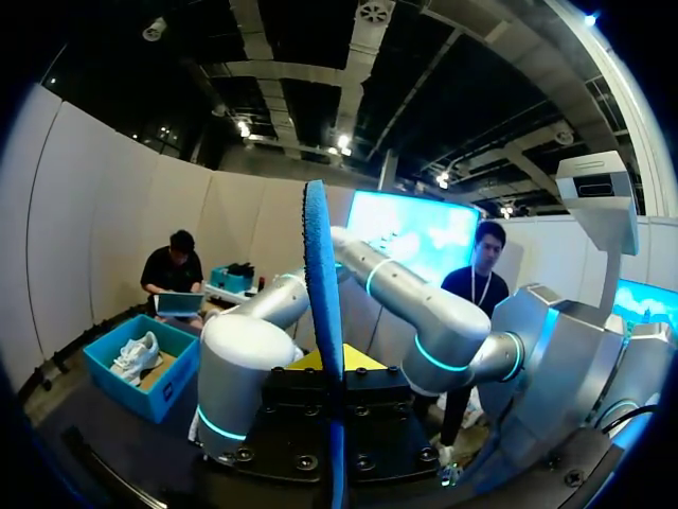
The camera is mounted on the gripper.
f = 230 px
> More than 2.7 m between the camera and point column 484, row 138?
Yes
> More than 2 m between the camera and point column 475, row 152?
Yes
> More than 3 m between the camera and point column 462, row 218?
No
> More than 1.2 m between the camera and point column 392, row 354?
Yes
